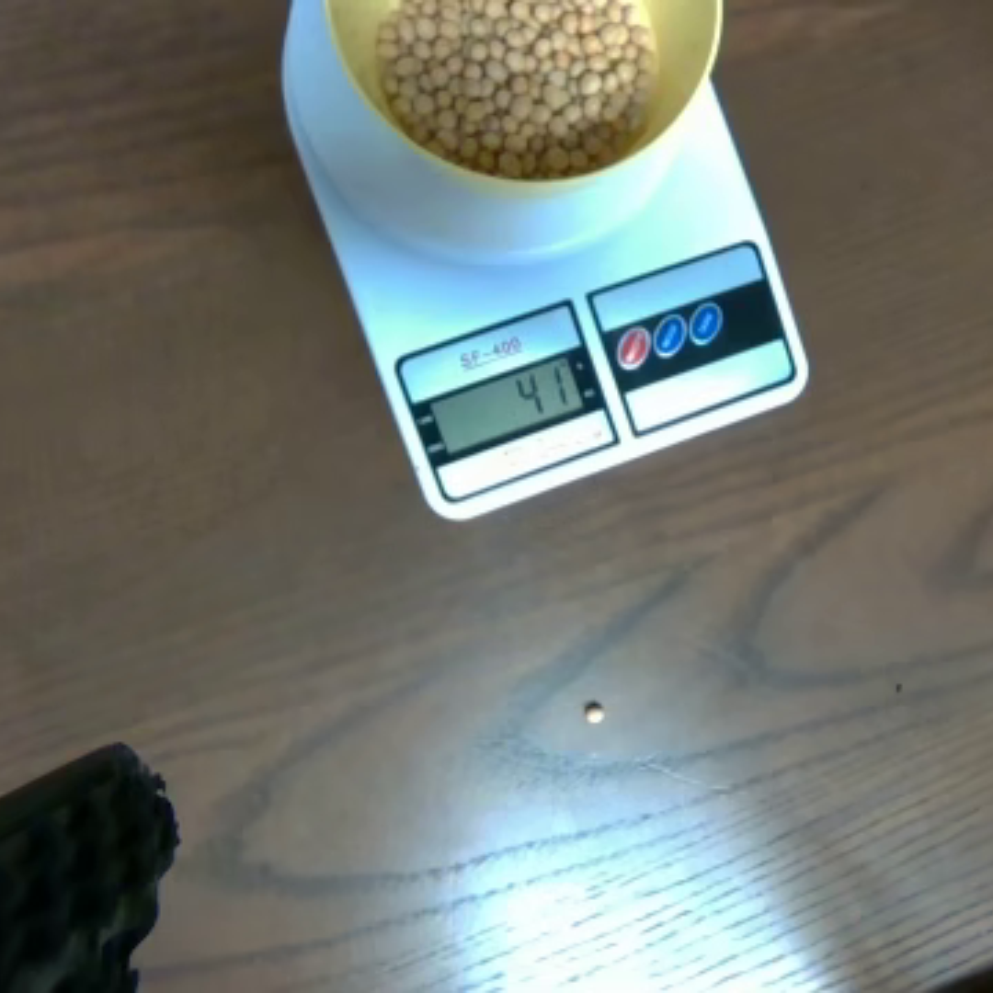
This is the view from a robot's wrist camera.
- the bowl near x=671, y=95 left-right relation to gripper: right
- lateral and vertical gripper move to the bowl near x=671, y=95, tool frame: right by 22 mm, up by 62 mm
